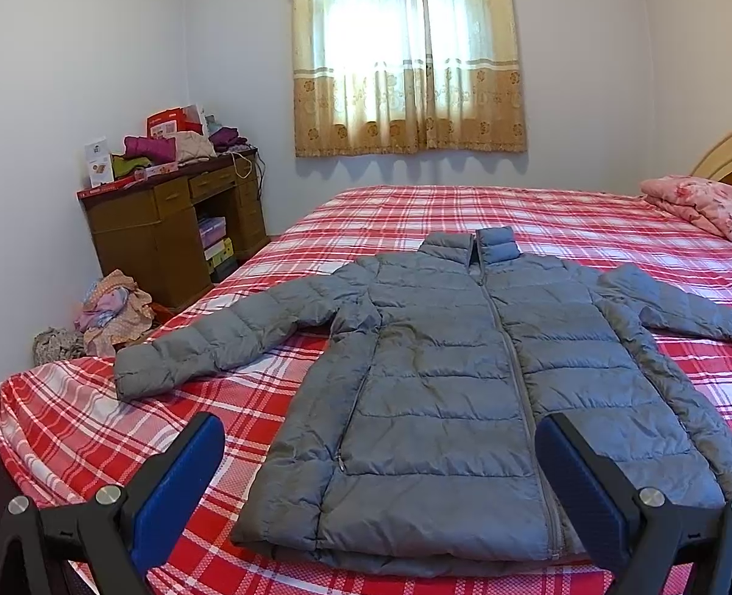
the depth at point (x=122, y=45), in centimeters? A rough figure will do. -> The z-distance from the camera to point (x=122, y=45) is 162 cm.
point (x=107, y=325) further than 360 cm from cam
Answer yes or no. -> no
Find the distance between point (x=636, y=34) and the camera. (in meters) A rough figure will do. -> Relative to the camera, point (x=636, y=34) sits at a depth of 1.57 m.
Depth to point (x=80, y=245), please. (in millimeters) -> From the lens, point (x=80, y=245) is about 1622 mm away.
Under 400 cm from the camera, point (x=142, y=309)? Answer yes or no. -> yes
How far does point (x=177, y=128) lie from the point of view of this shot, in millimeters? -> The camera is separated from point (x=177, y=128) by 2042 mm.
